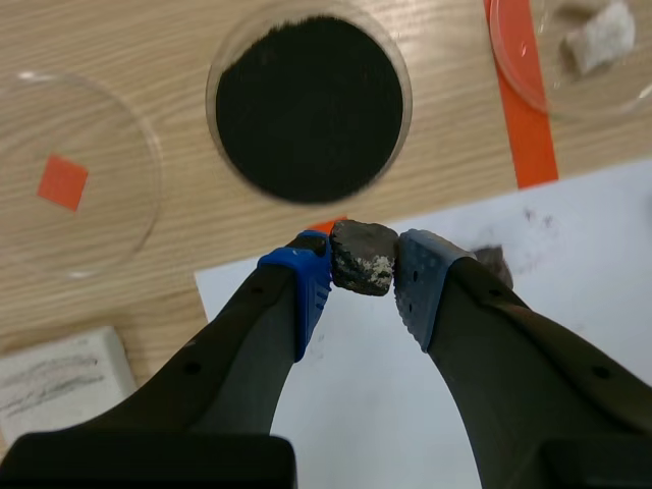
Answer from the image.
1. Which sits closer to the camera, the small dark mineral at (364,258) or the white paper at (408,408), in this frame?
The small dark mineral is nearer the lens.
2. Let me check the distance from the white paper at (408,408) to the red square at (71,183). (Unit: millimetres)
~195 mm
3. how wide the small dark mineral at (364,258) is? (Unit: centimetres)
Best guess: 2.1 cm.
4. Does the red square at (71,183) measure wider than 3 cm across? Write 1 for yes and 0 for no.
0
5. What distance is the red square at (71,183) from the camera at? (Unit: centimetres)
18.6 cm.
